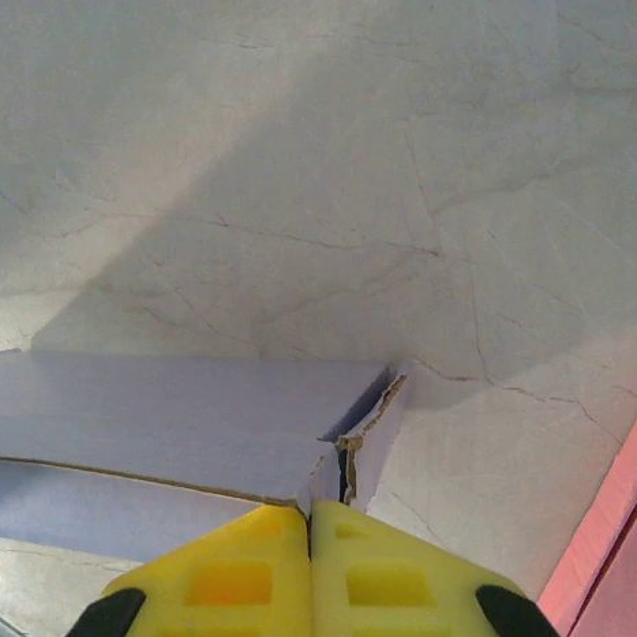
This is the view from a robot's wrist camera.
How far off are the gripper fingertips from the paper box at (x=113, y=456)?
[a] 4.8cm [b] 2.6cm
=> [a]
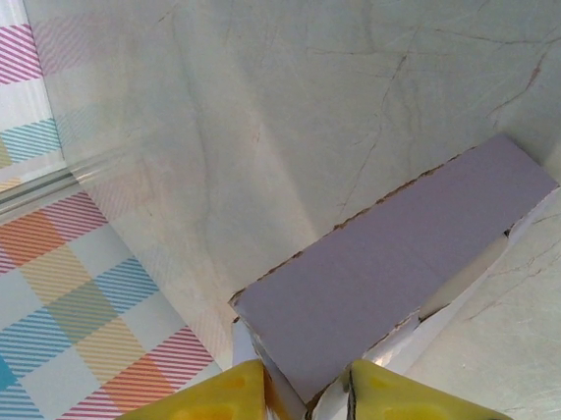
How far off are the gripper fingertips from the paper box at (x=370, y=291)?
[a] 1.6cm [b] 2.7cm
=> [b]
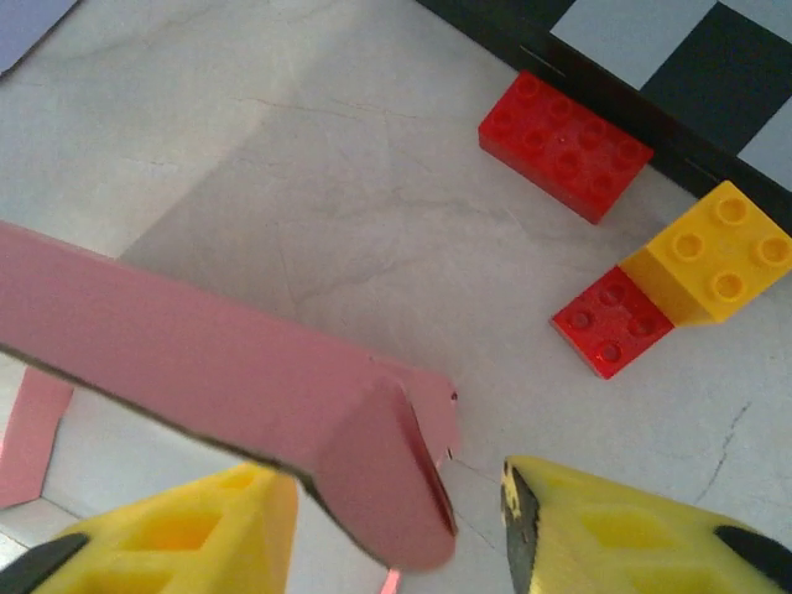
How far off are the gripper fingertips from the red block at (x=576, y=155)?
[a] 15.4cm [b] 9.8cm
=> [a]
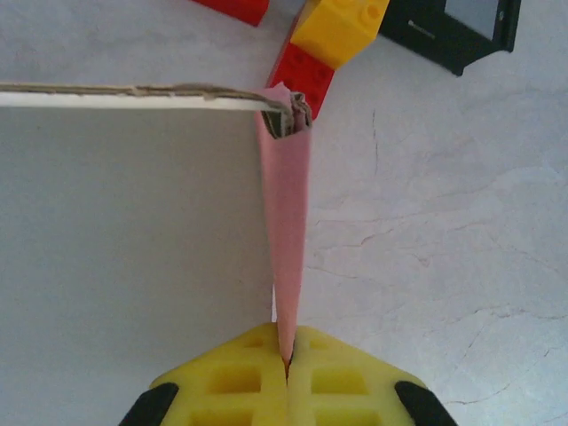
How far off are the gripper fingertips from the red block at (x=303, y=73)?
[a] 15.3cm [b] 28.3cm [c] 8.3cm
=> [a]
